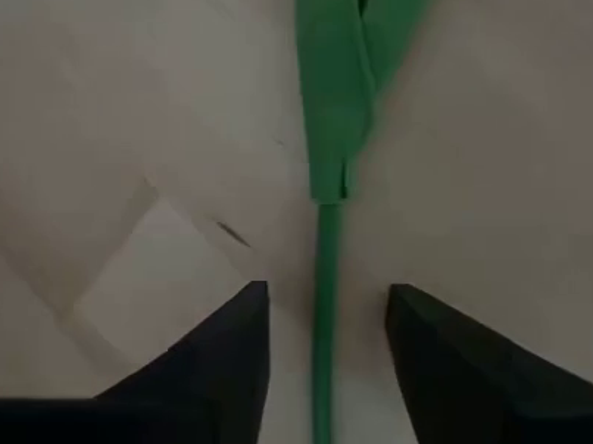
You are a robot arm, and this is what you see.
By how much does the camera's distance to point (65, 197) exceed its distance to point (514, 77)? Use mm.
24 mm
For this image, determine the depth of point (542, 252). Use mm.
99 mm
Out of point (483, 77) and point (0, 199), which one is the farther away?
Point (0, 199)
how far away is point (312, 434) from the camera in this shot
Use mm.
115 mm
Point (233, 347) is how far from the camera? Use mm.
72 mm
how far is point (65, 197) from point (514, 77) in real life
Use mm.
108 mm
